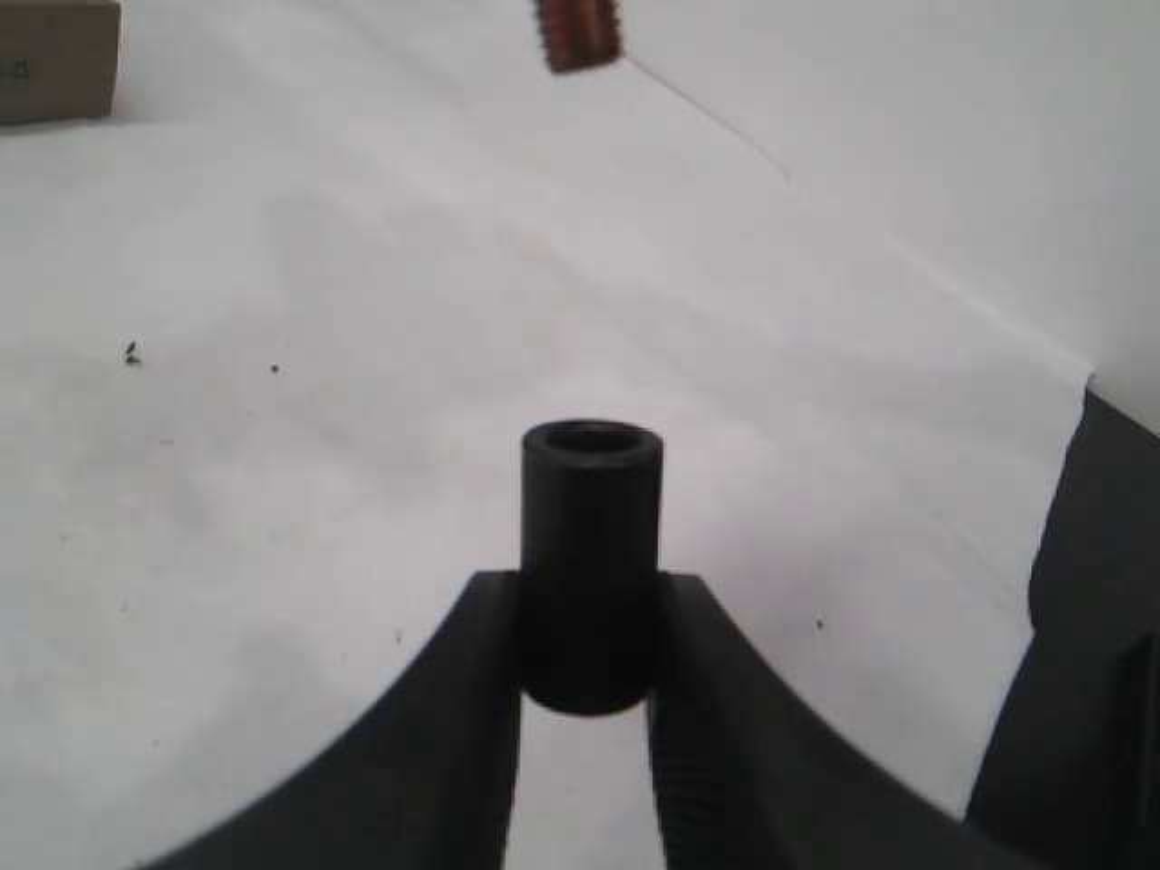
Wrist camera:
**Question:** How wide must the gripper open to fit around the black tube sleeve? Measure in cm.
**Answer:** 1.7 cm.

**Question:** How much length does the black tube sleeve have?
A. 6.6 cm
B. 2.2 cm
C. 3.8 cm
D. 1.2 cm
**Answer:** C.

